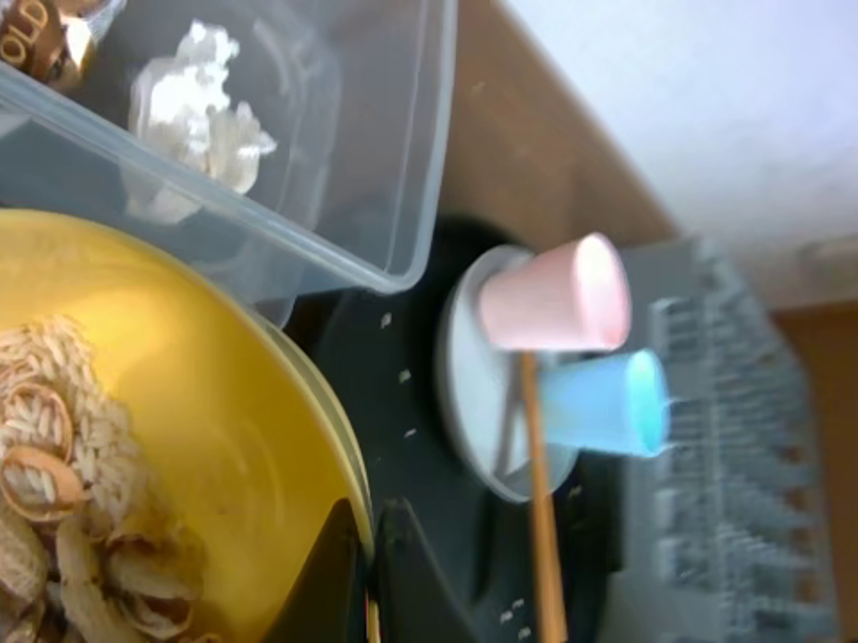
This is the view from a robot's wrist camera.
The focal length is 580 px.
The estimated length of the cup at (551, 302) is 10 centimeters.
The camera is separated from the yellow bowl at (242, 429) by 12 centimeters.
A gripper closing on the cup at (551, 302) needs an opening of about 6 centimeters.
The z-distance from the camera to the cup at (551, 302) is 37 centimeters.
